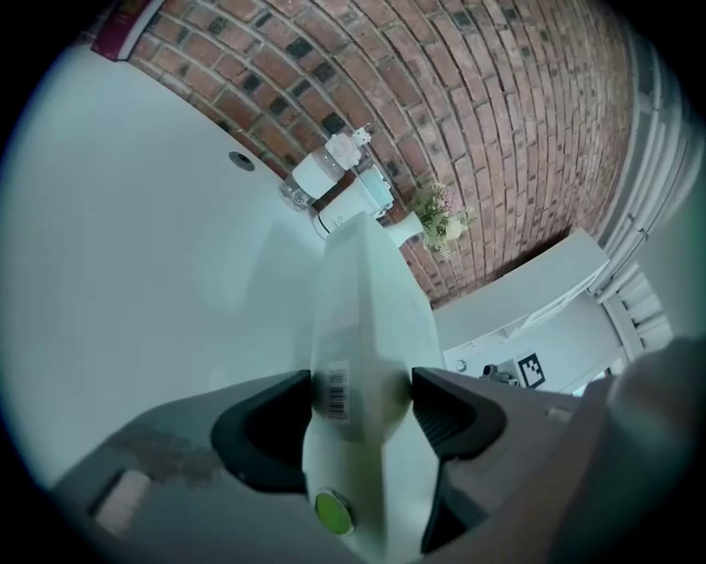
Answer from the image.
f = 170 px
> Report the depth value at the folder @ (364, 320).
88 millimeters.
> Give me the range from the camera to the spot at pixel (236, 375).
118 millimeters.
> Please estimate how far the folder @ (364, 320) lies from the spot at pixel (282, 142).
428 millimeters.
